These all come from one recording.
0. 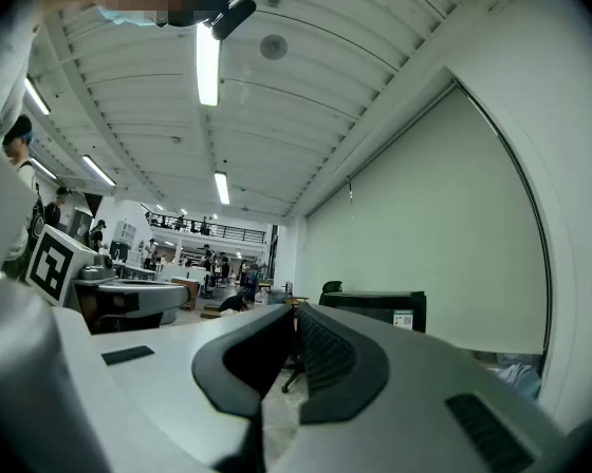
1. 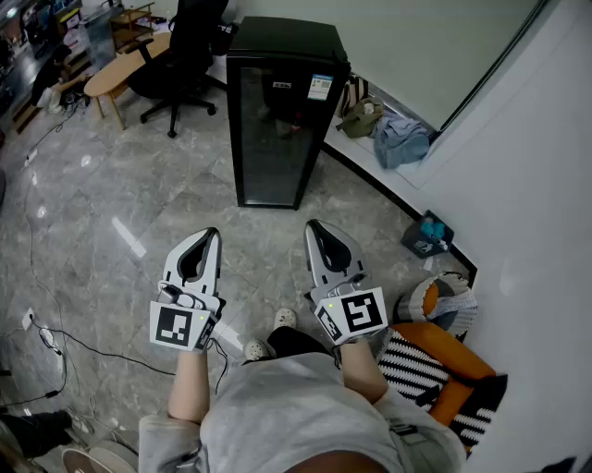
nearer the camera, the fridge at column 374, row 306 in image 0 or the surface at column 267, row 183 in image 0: the fridge at column 374, row 306 in image 0
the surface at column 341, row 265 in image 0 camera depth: 2.15 m
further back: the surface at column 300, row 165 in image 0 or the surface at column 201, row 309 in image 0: the surface at column 201, row 309 in image 0
